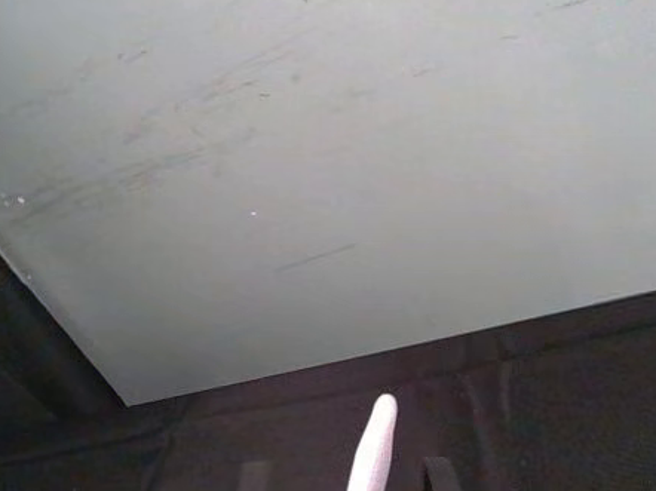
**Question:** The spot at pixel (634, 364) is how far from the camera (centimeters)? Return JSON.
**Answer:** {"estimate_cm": 36.0}

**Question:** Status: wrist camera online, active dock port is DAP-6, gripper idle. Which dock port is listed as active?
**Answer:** The active dock port is DAP-6.

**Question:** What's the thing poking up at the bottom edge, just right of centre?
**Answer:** A pale, rounded fingertip, likely the gripper's

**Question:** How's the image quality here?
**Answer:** Soft and a bit grainy

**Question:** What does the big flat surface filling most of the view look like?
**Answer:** It's a plain light grey panel with dark scuffs and scratches on it.

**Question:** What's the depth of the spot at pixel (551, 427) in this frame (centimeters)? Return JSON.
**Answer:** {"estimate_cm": 34.8}

